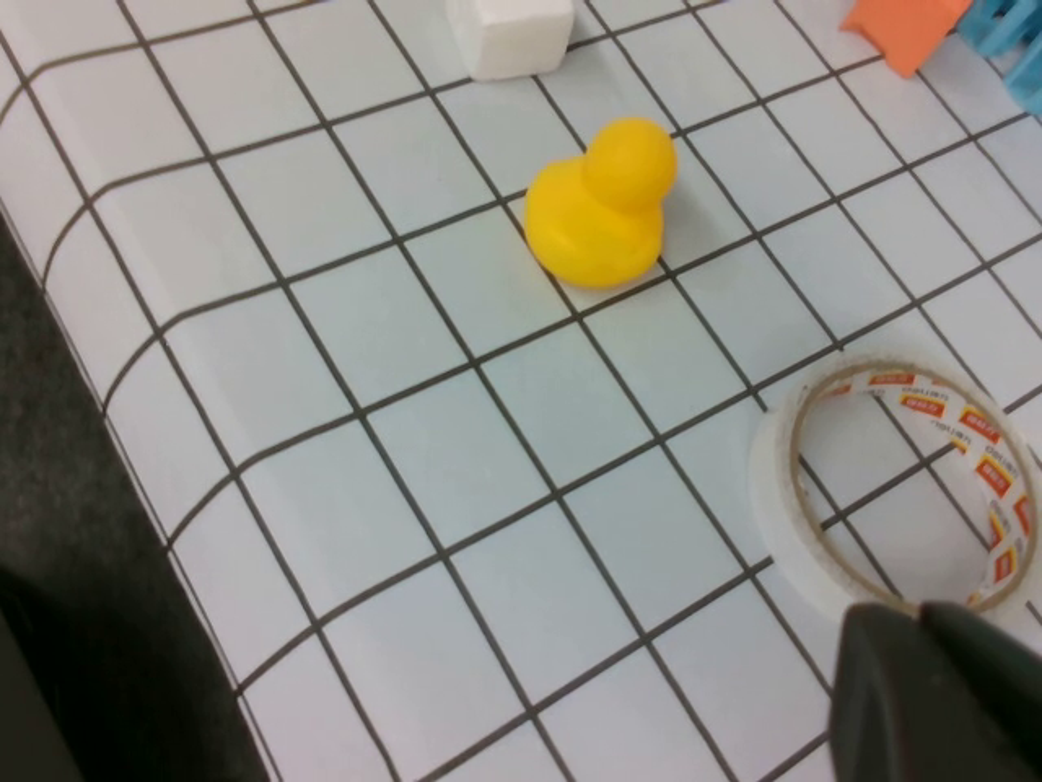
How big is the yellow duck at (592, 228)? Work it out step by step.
Physical size ≈ 5.3 cm
Endpoints: (581, 287), (613, 121)
Size in pixels = √((613 - 581)² + (287 - 121)²) = 169 px
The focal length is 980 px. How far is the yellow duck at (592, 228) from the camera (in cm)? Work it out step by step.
Depth = focal length × physical size / size in pixels = 980 × 5.3 / 169 = 30.7 cm
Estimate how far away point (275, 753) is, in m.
0.255
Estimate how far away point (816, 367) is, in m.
0.318
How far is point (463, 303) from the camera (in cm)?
31.5
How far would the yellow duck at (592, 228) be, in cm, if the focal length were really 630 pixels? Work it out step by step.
Depth = focal length × physical size / size in pixels = 630 × 5.3 / 169 = 19.8 cm
